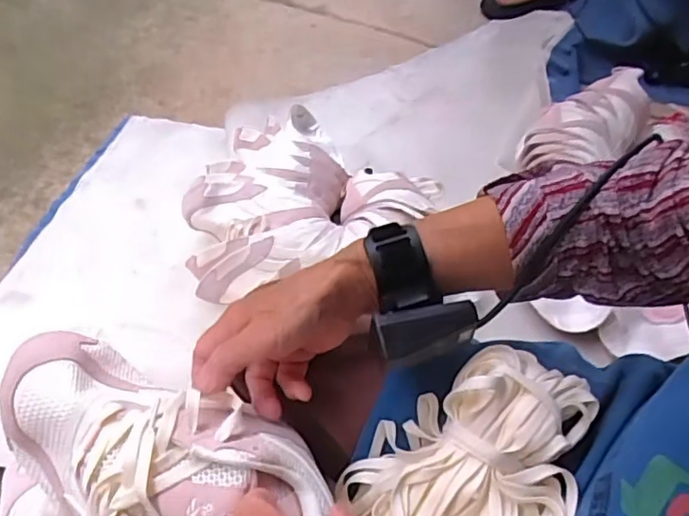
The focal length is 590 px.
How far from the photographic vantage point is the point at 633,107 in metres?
1.02

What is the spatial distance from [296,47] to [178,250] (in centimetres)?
64.7

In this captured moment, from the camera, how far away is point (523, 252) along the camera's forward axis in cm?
37.9

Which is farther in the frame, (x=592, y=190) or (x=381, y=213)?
(x=381, y=213)

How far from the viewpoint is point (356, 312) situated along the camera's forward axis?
389 mm

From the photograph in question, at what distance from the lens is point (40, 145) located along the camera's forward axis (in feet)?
4.09

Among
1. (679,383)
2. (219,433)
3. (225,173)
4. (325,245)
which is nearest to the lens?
(679,383)

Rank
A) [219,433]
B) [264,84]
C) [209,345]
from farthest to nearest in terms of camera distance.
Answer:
1. [264,84]
2. [209,345]
3. [219,433]

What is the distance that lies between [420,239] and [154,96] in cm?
115.5

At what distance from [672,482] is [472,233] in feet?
0.58

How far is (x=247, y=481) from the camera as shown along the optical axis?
0.34 meters

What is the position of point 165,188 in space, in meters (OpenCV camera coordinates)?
(-0.345, -0.135, 1.138)

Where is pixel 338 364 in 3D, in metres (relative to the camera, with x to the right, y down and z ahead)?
(-0.005, 0.079, 0.436)

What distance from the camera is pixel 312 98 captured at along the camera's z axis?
1248 millimetres

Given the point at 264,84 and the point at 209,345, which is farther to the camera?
the point at 264,84

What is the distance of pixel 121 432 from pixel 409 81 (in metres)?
1.10

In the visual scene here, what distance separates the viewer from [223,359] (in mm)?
367

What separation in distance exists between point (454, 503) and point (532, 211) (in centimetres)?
19.2

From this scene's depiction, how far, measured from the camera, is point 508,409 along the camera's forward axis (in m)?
0.38

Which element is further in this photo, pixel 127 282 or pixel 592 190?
pixel 127 282

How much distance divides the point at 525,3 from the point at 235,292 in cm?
109.3

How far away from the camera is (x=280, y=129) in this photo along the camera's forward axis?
1.02 metres

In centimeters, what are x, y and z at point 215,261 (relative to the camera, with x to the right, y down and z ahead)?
(-19.4, 0.5, 89.0)
